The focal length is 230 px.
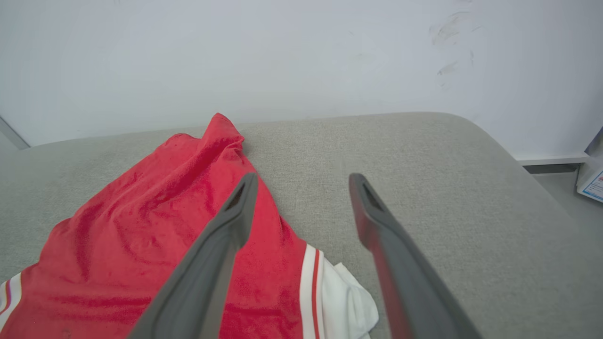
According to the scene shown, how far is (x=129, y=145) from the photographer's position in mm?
457

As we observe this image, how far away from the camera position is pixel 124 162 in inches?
15.75

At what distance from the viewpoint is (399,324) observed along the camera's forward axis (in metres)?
0.061

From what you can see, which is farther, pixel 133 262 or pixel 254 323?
pixel 133 262

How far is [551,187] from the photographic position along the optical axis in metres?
0.695

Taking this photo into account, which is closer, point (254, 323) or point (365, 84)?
point (254, 323)

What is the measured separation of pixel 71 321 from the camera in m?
0.194

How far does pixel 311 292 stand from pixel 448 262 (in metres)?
0.137

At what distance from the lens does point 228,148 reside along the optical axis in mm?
344

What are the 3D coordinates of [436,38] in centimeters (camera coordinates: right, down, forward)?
(31.0, -29.3, 51.5)

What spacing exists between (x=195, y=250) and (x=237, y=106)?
2.045 ft

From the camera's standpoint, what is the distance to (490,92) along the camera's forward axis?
587 mm

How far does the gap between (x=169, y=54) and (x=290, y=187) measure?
1.662 feet

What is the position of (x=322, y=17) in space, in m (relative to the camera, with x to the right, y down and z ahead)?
(0.047, -0.329, 0.500)

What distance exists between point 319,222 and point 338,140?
0.171 metres

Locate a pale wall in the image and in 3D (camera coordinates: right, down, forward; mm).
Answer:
(283,57), at (-43, -266, 555)

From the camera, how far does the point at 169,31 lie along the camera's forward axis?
0.529 metres

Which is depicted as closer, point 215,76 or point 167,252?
point 167,252
